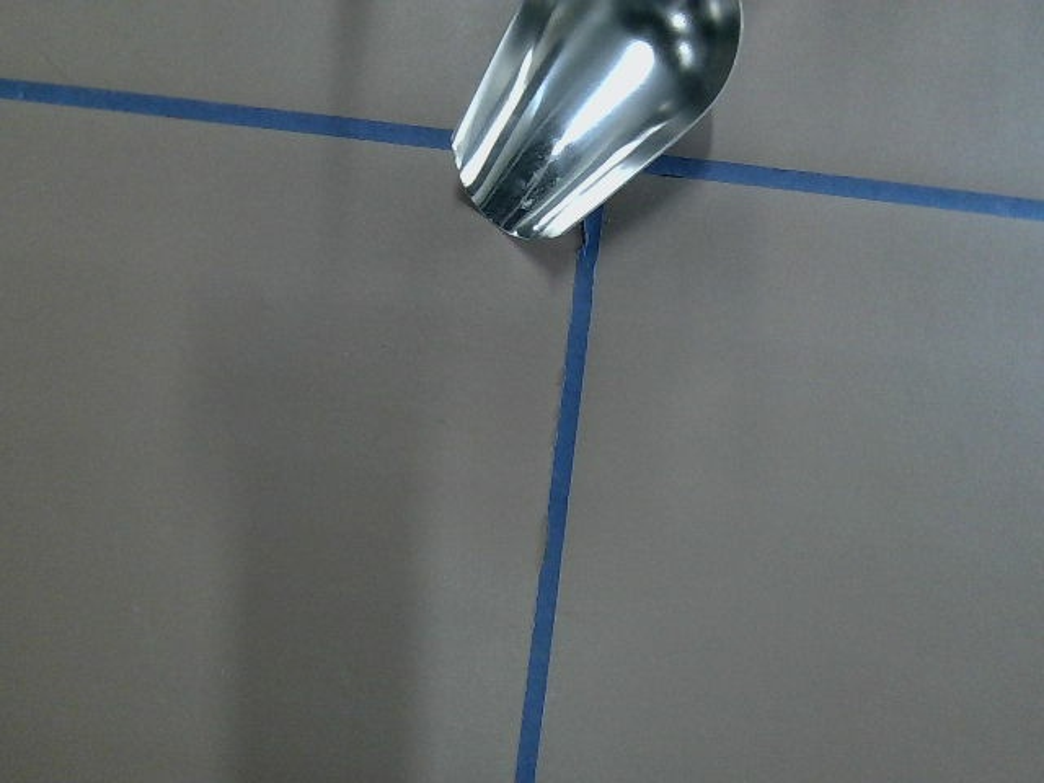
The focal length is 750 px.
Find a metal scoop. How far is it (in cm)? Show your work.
Pixel: (592, 85)
Edge pixels: (496, 51), (672, 141)
Apparent size = √((672 - 496)² + (141 - 51)²) = 198 px
Actual size ≈ 8.9 cm
Distance = focal length · actual size / apparent size = 750 · 8.9 / 198 = 33.7 cm
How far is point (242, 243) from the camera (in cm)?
37.0
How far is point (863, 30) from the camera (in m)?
0.37
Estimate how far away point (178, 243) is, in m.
0.37
